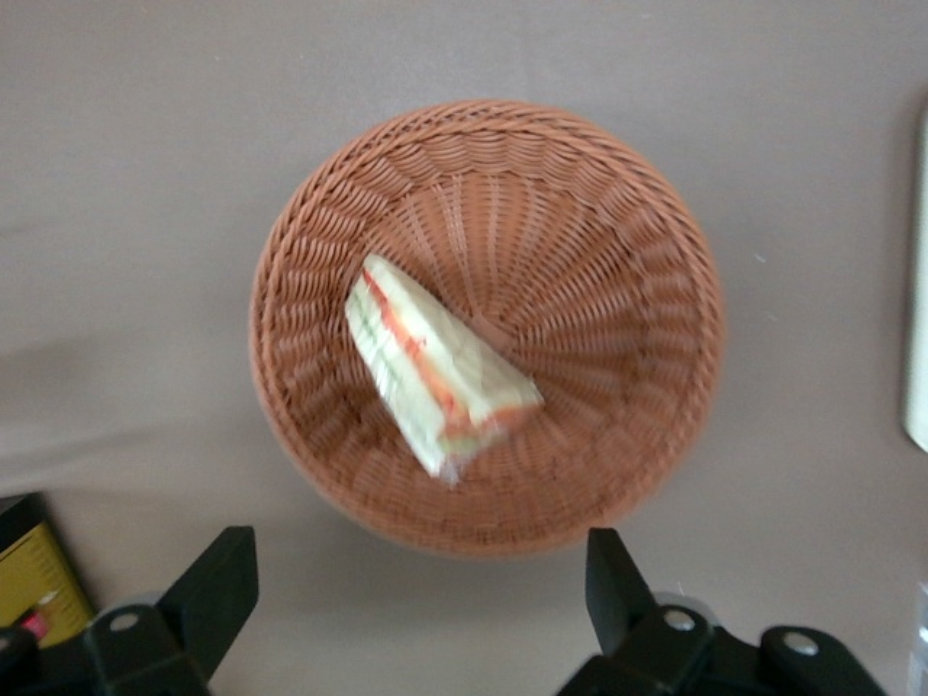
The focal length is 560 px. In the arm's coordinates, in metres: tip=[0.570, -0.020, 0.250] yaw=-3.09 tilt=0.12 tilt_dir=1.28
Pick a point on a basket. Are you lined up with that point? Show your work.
Basket: pixel (527, 218)
Going straight down, the gripper lands at: (453, 385)
Offset right in the picture ≈ 0.043 m
Offset up in the picture ≈ 0.080 m
Picture right, in the arm's axes = (cos(yaw), sin(yaw)) = (cos(-3.09), sin(-3.09)) = (-0.999, -0.052)
Picture up, in the arm's axes = (-sin(yaw), cos(yaw)) = (0.052, -0.999)
Move = offset right × picture right + offset up × picture up = 0.043 × (-0.999, -0.052) + 0.080 × (0.052, -0.999) = (-0.039, -0.082) m
Target = tip + move = (0.570, -0.020) + (-0.039, -0.082) = (0.531, -0.102) m
Distance to move = √((-0.039)² + (-0.082)²) = 0.091 m
Lined up (within 0.02 m)? 0.091 ≥ 0.02, so no
